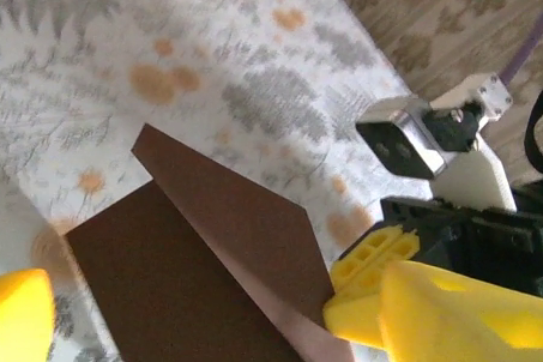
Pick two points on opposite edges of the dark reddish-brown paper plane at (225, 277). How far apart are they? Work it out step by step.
Physical span ≈ 11.6 cm
Edge pixels: (110, 330), (314, 237)
Span in pixels = √((314 − 110)² + (330 − 237)²) = 224 px
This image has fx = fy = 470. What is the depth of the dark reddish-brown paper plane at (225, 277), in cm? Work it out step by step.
Distance from the camera = focal length × physical span / span in pixels = 470 × 11.6 / 224 = 24.3 cm
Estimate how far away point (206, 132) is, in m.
0.41
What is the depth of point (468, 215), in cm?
24.3
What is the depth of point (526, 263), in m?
0.21
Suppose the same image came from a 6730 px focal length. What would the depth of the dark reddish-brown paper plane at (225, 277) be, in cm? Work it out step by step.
Distance from the camera = focal length × physical span / span in pixels = 6730 × 11.6 / 224 = 348.5 cm
